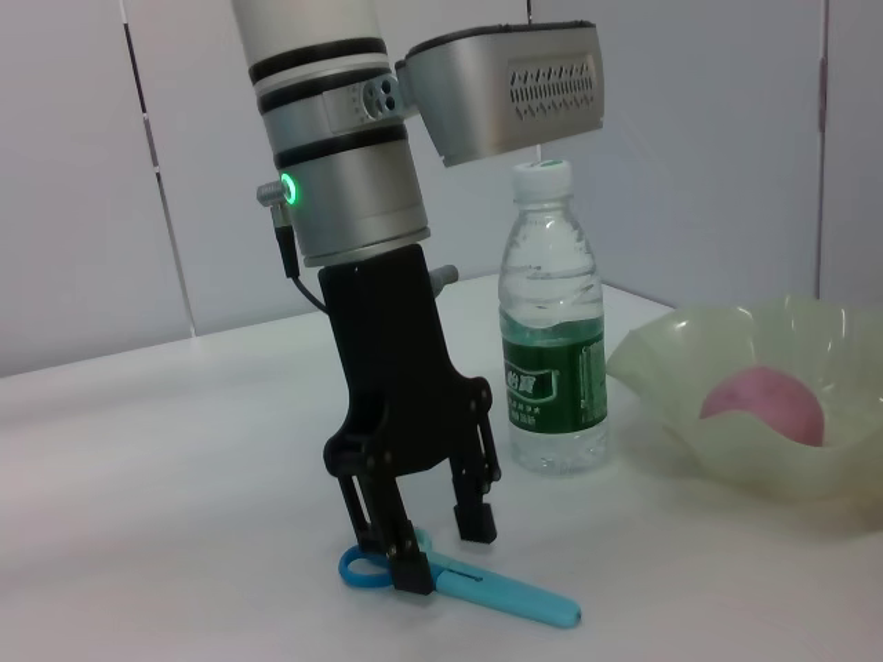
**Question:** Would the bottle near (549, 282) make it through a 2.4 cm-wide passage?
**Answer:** no

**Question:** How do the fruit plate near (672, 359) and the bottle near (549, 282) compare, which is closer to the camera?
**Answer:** It looks like the bottle is nearer.

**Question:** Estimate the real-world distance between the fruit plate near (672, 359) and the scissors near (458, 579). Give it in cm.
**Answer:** Close to 23.1 cm.

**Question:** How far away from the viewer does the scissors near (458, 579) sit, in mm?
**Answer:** It's 383 mm away.

